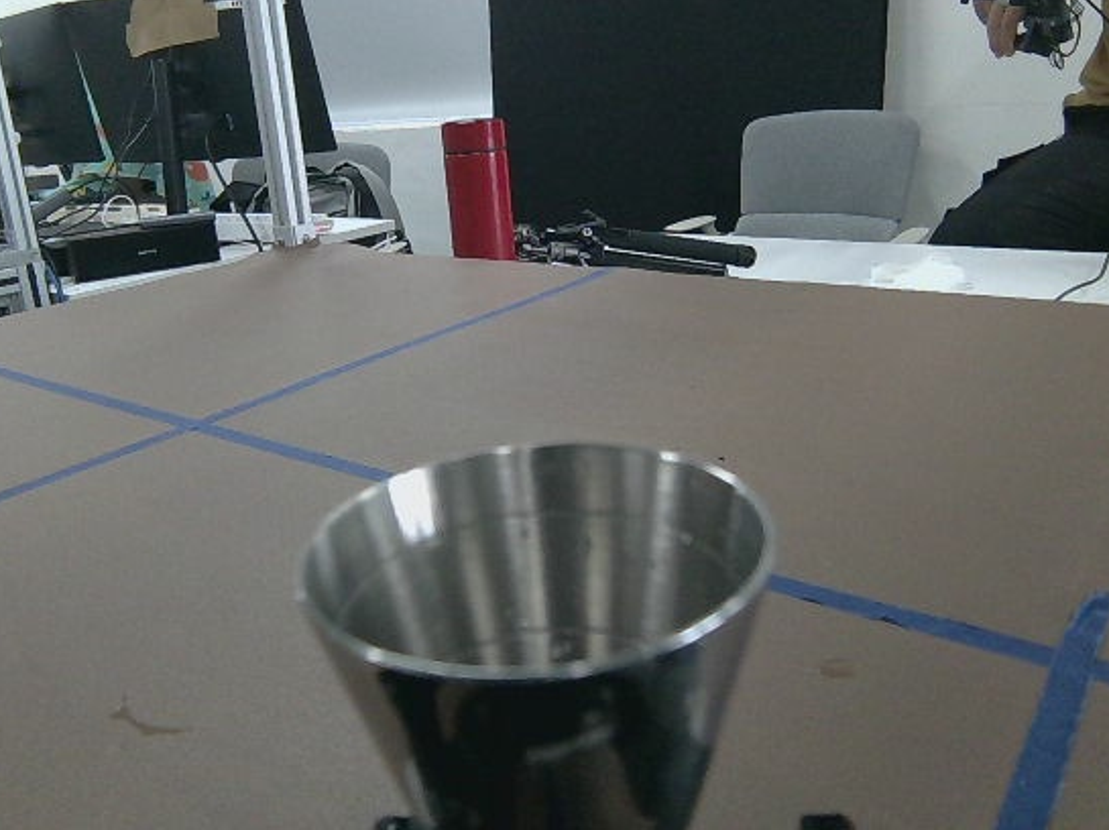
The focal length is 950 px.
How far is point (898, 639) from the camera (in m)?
0.27
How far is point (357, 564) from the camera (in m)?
0.10
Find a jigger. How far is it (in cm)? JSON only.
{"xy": [528, 611], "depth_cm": 11.8}
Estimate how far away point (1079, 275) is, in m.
1.08
